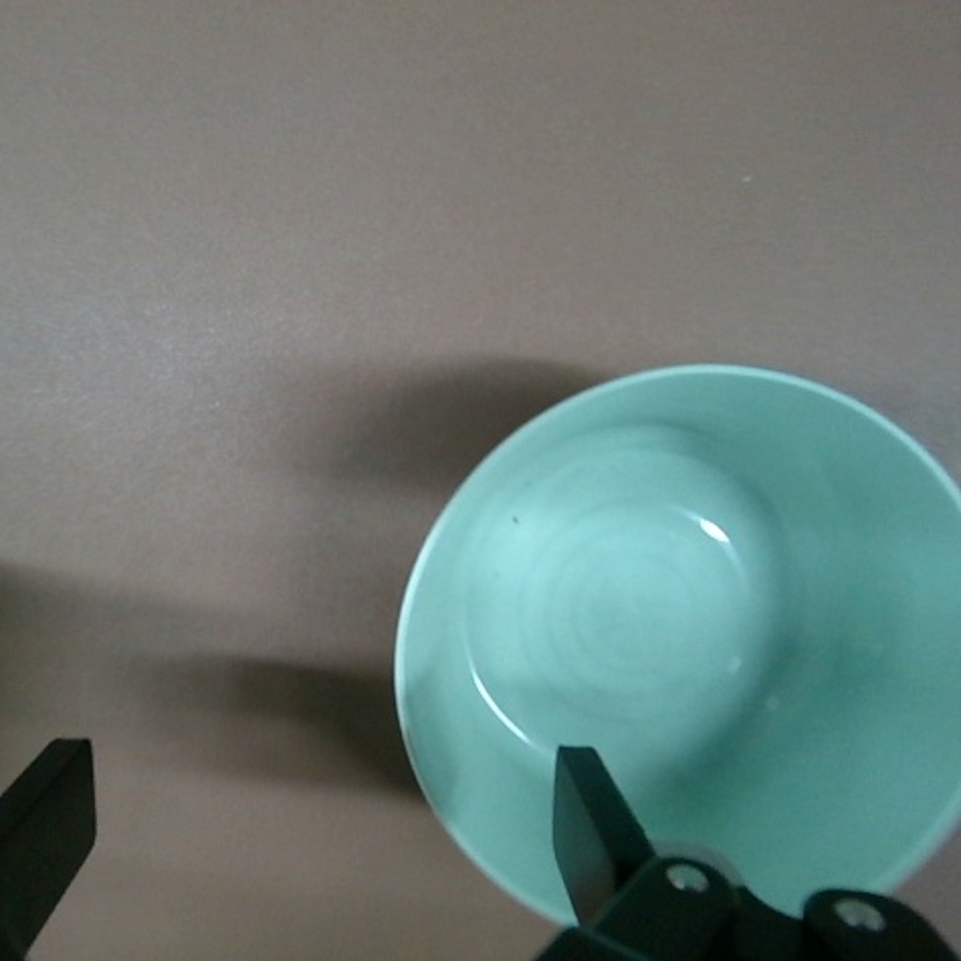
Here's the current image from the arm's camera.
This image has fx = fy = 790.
**Distance of the bowl at (707, 576) from the gripper fingertips?**
10.7 cm from the fingertips.

